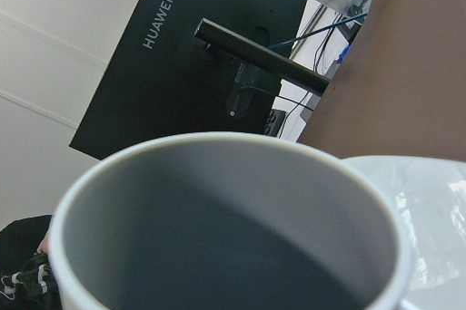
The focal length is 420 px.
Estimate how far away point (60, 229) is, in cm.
10.5
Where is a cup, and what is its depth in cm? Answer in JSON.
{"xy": [206, 232], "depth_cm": 14.7}
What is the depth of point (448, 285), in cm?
35.0
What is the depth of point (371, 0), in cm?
73.5
